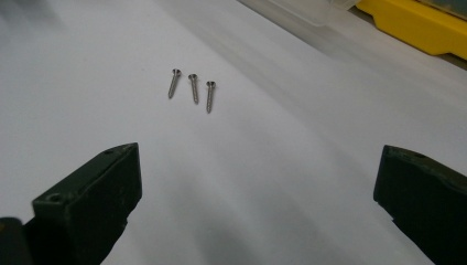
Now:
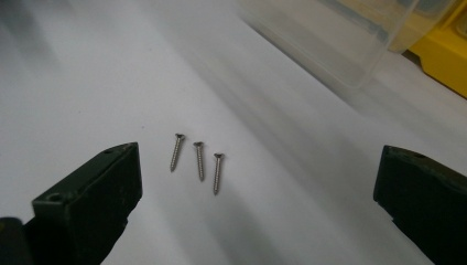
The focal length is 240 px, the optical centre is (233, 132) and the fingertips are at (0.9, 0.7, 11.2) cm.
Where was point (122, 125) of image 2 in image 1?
[124, 68]
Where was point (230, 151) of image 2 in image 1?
[221, 82]
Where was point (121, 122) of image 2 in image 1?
[123, 66]
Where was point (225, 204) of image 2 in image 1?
[217, 120]
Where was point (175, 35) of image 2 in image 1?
[171, 5]
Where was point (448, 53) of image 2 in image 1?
[392, 7]
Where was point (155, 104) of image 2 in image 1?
[154, 51]
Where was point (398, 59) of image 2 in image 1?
[353, 17]
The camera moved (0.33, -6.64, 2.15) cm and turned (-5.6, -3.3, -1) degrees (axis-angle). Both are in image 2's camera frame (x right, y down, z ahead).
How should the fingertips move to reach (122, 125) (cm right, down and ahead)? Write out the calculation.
In image 1: (124, 68)
Lens distortion: small
With the camera's turn undone = (124, 68) rotated by (5.6, 3.3, 1) degrees = (138, 42)
Disparity in y = 42 - 125 = -83 px
Pixels from centre = 42 - 132 = -90 px
Depth = (focal length × move down - pixels from centre × move ahead) / disparity = (240 × (-6.64) - (-90) × 2.15) / (-83) = (-1593.6 - (-193.5)) / (-83) = -1400.1 / (-83) = 16.9 cm
Right of the camera = (x - centre x) × depth / focal length = (122 - 233) × 16.9 / 240 = -7.8 cm
Down from the camera = (y - centre y) × depth / focal length = (125 - 132) × 16.9 / 240 = -0.5 cm
From the fingertips = (right, down, depth) - fingertips = (-7.8, -0.5, 16.9) - (0.9, 0.7, 11.2) = (-8.7, -1.2, 5.7) cm
Would the fingertips close on that exact spot? no
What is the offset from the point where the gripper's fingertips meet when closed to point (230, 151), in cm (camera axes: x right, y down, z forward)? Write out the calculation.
In image 1: (221, 82)
Lens distortion: small
With the camera's turn undone = (221, 82) rotated by (5.6, 3.3, 1) degrees = (236, 57)
Disparity in y = 57 - 151 = -94 px
Pixels from centre = 57 - 132 = -75 px
Depth = (focal length × move down - pixels from centre × move ahead) / disparity = (240 × (-6.64) - (-75) × 2.15) / (-94) = (-1593.6 - (-161.25)) / (-94) = -1432.35 / (-94) = 15.2 cm
Right of the camera = (x - centre x) × depth / focal length = (230 - 233) × 15.2 / 240 = -0.2 cm
Down from the camera = (y - centre y) × depth / focal length = (151 - 132) × 15.2 / 240 = 1.2 cm
From the fingertips = (right, down, depth) - fingertips = (-0.2, 1.2, 15.2) - (0.9, 0.7, 11.2) = (-1.1, 0.5, 4.0) cm
Would the fingertips close on that exact spot? no
